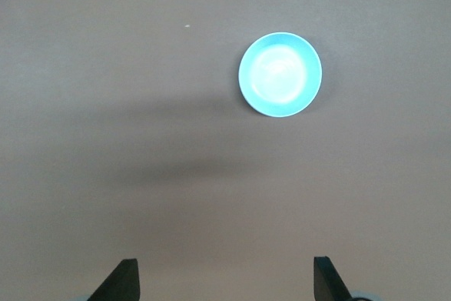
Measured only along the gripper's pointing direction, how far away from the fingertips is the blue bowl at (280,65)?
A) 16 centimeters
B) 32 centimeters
B

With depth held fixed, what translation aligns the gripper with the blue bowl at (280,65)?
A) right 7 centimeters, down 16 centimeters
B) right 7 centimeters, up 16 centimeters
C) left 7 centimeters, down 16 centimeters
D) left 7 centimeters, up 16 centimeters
B

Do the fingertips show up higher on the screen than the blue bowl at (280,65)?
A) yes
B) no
B

